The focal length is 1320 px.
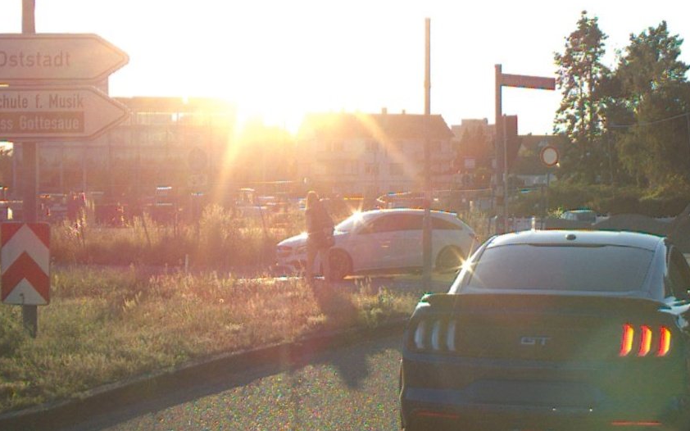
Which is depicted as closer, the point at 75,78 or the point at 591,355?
the point at 591,355

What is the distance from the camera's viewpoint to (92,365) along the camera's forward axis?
37.8ft

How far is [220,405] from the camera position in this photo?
1095cm

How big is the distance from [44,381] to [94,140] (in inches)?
110

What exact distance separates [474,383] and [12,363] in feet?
19.4

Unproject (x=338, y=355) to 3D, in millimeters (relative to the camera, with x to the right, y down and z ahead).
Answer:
(-69, 1445, 14423)

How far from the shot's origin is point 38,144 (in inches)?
511

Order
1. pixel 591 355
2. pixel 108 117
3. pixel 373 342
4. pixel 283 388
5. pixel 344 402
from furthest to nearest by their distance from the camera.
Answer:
pixel 373 342 > pixel 108 117 > pixel 283 388 > pixel 344 402 > pixel 591 355

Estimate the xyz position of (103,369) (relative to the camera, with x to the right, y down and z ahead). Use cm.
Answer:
(-200, 123, 1124)

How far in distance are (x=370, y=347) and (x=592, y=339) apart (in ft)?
27.7

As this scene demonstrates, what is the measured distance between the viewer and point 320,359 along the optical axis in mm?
13956

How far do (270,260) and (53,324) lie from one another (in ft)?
61.2

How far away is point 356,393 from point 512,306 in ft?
13.9

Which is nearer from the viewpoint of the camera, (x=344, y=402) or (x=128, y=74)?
(x=344, y=402)

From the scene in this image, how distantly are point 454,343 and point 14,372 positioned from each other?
5.09 m

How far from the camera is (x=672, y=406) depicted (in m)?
6.91

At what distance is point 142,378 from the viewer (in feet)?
36.8

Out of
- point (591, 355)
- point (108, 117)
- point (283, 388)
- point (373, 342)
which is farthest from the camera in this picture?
point (373, 342)

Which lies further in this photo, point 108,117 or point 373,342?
point 373,342

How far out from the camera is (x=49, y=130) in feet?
42.5

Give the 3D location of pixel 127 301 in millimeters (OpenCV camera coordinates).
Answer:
(-3044, 1155, 18957)

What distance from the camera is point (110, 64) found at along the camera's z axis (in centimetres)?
1290

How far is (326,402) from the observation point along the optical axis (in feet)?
36.1
